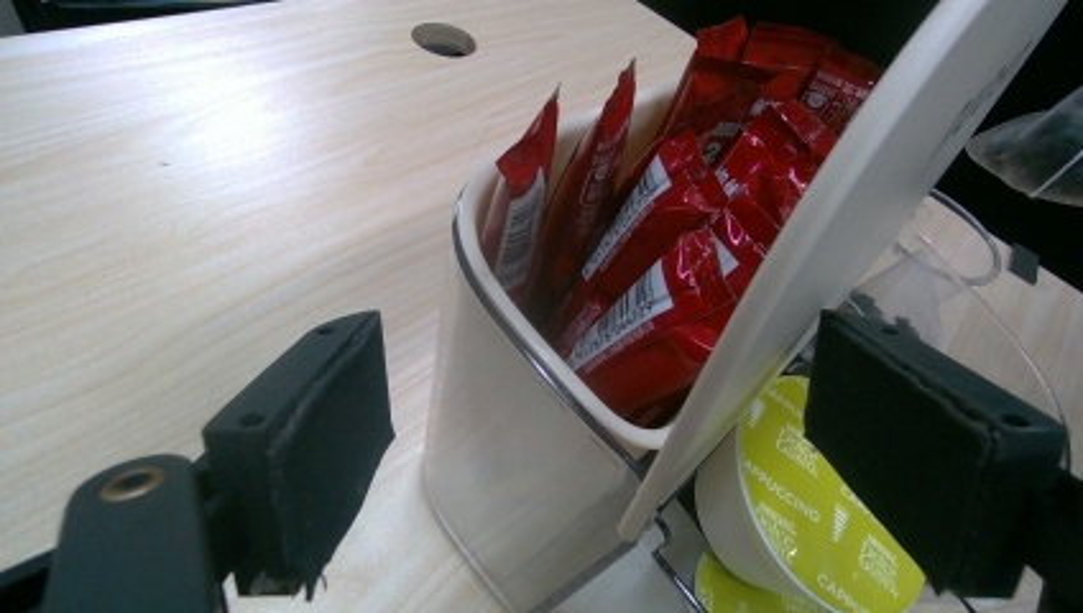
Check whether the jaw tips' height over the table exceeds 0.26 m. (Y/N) N
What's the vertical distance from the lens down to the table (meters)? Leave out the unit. 0.218
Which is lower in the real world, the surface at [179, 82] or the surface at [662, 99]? surface at [179, 82]
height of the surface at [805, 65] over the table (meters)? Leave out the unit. 0.152
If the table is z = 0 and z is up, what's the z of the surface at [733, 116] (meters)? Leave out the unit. 0.142
